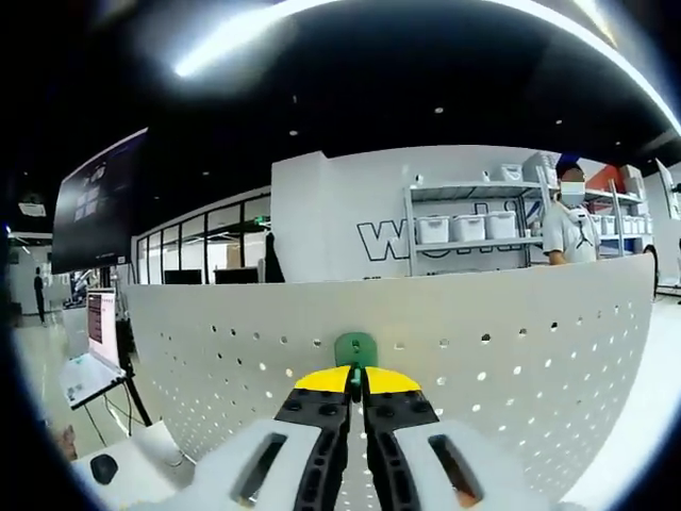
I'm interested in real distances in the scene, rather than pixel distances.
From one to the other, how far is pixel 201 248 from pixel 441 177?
454.5cm

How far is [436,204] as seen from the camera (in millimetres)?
2459

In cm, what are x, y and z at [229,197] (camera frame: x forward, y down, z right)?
(363.6, -119.4, -232.1)

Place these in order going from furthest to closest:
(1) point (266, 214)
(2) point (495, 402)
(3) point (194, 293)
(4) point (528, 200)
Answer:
(1) point (266, 214) > (4) point (528, 200) > (3) point (194, 293) > (2) point (495, 402)

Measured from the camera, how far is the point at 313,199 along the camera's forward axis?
2685mm

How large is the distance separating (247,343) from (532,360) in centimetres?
20.2

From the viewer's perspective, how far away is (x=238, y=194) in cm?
360.7

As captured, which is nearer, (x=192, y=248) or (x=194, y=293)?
(x=194, y=293)

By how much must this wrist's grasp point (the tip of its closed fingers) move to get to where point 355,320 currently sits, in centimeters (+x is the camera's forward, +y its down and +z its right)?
(0.1, -2.0, -1.0)

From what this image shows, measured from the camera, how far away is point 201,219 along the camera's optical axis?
3.917 m

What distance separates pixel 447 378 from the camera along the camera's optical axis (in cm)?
11.4

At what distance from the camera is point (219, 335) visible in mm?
160

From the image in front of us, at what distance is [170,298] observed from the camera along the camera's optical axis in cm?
18.3

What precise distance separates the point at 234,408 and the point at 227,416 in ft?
0.091

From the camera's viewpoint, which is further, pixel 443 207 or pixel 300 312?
pixel 443 207

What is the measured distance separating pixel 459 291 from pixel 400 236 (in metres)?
2.523

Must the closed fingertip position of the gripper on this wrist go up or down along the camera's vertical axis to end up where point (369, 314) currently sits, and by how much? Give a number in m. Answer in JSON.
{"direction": "up", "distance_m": 0.025}

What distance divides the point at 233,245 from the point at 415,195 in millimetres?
3281

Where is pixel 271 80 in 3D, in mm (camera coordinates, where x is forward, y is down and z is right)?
(1430, -1619, -730)

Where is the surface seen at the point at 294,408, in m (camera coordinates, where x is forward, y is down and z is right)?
(0.063, 0.050, -0.020)

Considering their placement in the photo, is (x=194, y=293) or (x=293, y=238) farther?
(x=293, y=238)

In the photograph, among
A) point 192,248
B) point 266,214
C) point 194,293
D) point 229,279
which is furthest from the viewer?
point 192,248

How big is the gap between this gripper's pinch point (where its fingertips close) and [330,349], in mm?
26

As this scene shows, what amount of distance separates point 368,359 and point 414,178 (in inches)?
96.73

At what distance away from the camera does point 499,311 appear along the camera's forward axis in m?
0.107

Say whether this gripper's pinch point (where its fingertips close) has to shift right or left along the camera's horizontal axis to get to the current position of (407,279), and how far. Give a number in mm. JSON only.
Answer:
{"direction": "right", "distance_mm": 18}

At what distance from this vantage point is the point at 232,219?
12.282 feet
